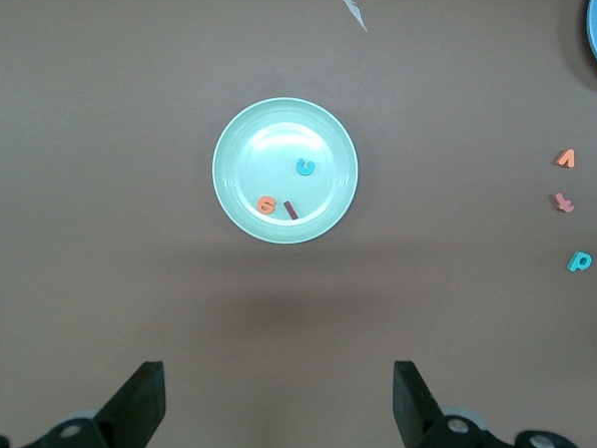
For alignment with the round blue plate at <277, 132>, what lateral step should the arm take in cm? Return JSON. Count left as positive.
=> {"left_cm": 2.7}
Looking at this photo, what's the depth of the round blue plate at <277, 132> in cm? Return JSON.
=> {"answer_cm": 53.8}
